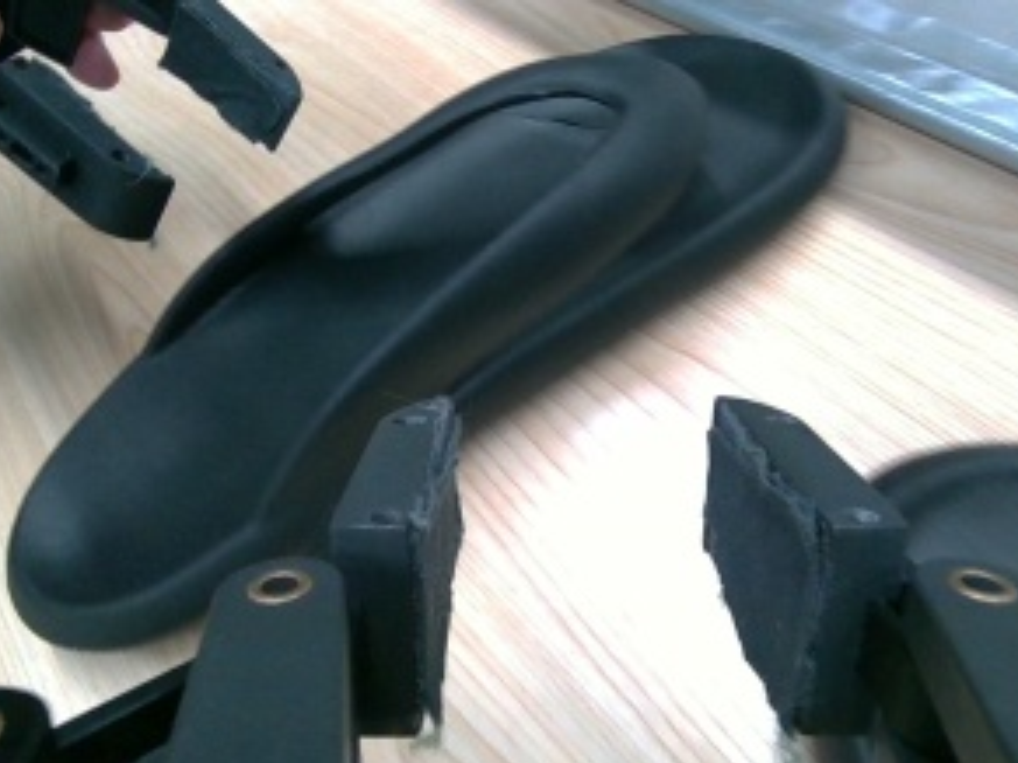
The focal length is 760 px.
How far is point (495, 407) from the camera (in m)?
0.213
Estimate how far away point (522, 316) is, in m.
0.196
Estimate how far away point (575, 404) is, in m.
0.223
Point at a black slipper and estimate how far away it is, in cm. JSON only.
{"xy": [568, 194], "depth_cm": 18.4}
